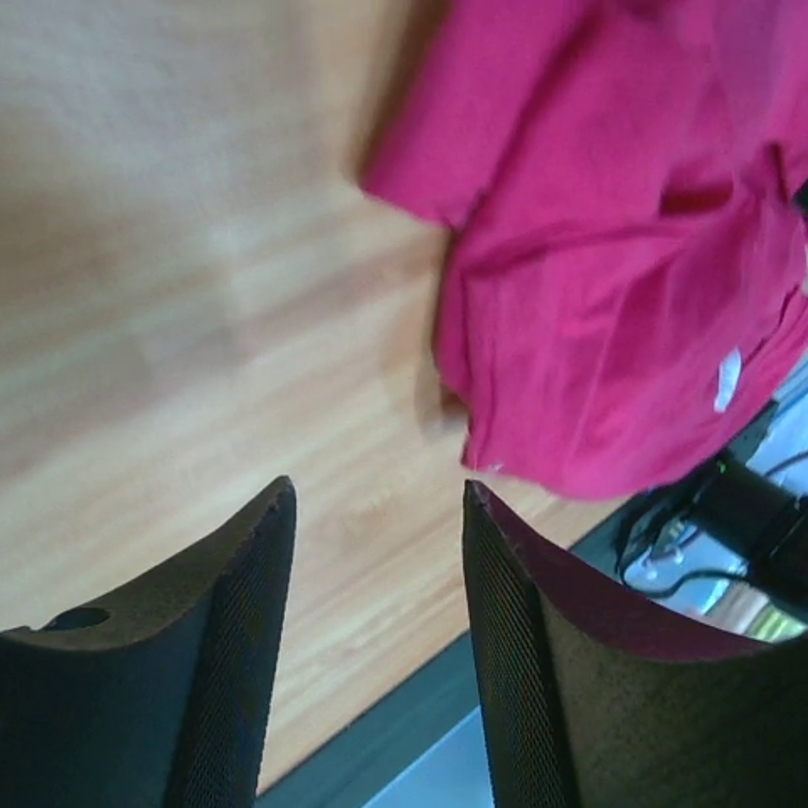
- Should the end effector go left or right so it's aligned with the cloth at (611, 152)?
- Right
- What's the along-axis gap between the gripper tips and the cloth at (611, 152)?
- 3.6 inches
